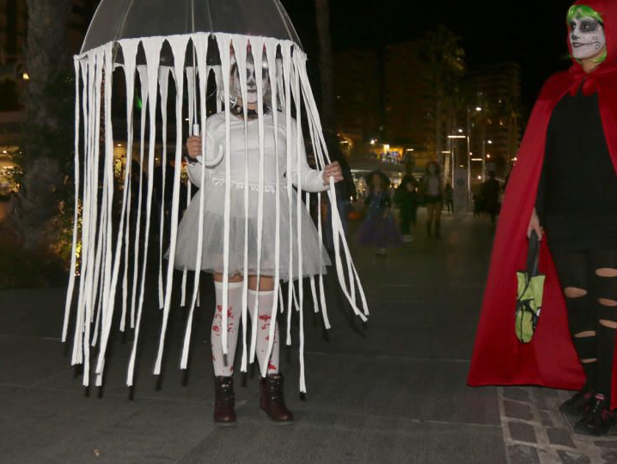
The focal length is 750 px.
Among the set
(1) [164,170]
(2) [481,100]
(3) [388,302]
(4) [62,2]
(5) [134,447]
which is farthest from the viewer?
(2) [481,100]

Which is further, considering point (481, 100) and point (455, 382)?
point (481, 100)

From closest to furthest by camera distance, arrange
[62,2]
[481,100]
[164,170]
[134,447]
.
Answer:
[134,447] < [164,170] < [62,2] < [481,100]

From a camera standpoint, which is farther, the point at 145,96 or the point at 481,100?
the point at 481,100

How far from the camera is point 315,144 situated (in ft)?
12.2

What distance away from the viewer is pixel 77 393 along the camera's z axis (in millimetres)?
4428

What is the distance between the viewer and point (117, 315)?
7.40 m

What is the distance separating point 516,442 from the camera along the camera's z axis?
3588 mm

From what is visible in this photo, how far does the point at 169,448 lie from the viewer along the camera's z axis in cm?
352

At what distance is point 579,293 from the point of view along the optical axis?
3.85 metres

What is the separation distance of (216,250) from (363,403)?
1271 millimetres

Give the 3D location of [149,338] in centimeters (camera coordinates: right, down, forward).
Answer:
(-128, 86, 612)

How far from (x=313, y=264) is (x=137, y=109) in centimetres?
292

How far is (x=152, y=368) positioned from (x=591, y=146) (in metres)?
3.14

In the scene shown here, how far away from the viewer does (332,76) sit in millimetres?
22474

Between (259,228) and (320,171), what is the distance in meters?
0.50

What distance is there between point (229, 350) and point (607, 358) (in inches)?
74.2

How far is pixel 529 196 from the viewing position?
400cm

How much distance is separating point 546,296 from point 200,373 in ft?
7.33

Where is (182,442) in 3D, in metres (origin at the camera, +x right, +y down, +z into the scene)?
(-0.59, 0.99, 3.59)

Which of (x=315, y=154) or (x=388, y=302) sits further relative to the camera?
(x=388, y=302)

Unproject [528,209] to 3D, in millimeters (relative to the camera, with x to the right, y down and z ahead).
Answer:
(1183, -122, 4013)

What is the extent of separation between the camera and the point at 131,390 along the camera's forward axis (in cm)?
438
